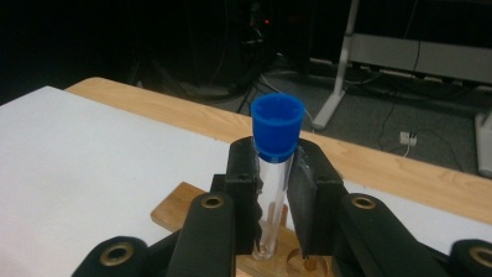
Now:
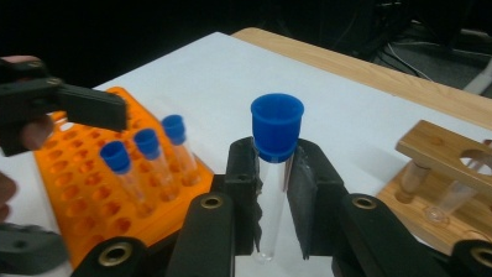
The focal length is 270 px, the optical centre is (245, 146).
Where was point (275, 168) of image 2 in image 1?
moved
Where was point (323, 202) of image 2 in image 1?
on the gripper
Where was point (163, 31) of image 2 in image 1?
[5, 83]
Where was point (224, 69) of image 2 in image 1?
[45, 131]
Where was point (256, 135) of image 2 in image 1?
on the gripper
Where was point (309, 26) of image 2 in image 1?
[185, 65]
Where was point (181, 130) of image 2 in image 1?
out of view
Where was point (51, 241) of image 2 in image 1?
moved
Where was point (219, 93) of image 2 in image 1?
[31, 162]
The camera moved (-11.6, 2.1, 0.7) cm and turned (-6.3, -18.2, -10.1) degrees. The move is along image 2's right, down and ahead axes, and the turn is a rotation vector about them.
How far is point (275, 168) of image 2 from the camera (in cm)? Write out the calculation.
Match in image 1: it moved, so can't triangulate
Depth by eye: about 8.1 cm
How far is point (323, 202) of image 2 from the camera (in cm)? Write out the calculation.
Match in image 1: it moves with the camera, so can't triangulate
Depth by eye: about 7.3 cm
